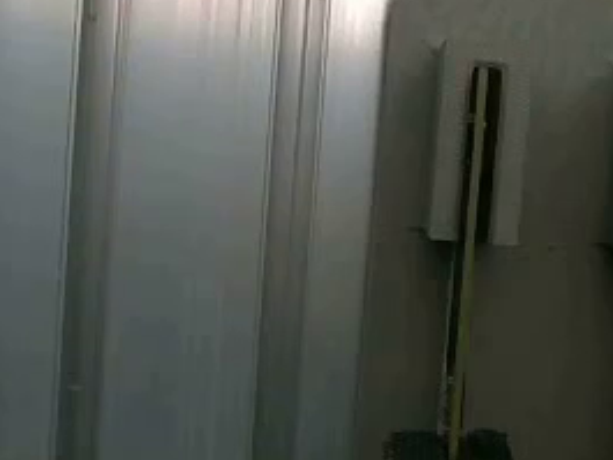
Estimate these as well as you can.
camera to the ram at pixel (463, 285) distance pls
~0.16 metres.
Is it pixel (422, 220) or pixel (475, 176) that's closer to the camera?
Pixel (475, 176).
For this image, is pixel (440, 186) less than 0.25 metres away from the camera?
Yes.
